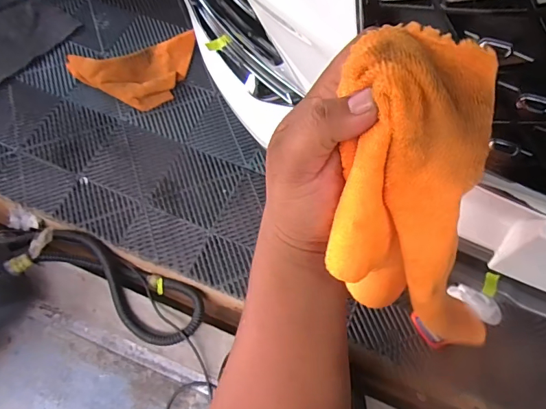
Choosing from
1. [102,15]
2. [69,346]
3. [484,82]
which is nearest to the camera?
[484,82]

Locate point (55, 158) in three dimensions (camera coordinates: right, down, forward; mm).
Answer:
(-605, -128, 1201)

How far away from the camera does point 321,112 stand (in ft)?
0.675

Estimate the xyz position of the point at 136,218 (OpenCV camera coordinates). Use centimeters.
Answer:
(-35.5, 3.7, 110.6)

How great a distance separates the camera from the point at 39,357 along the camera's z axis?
0.999 meters

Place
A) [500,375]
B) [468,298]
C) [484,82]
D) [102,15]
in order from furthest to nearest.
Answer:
[102,15] > [500,375] > [468,298] > [484,82]

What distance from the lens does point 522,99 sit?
1.064 ft

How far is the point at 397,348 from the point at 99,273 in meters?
0.744

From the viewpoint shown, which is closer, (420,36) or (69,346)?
(420,36)

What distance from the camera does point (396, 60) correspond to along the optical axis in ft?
0.620

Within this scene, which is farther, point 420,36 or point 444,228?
point 444,228

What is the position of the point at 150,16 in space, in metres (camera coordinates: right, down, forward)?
(-0.421, -0.654, 1.462)

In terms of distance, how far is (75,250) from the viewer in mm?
1078

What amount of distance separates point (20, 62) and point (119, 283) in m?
0.829

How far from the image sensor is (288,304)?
0.279 meters

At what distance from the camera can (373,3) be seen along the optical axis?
34.1cm

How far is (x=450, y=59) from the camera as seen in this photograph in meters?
0.196

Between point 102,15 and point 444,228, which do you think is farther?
point 102,15

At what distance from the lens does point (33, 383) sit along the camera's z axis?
979 mm

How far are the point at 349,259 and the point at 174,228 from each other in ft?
2.959

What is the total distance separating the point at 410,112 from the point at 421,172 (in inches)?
1.29

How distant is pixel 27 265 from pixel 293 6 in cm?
89.5

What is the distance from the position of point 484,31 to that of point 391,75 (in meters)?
0.175
